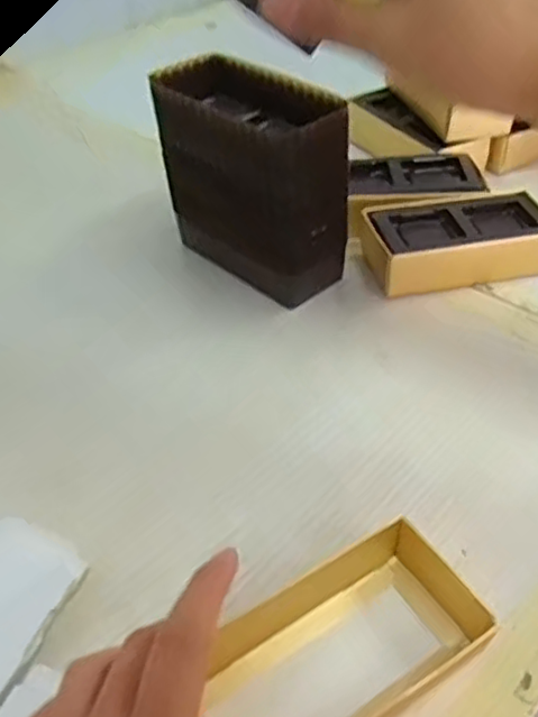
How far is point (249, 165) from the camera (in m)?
0.388
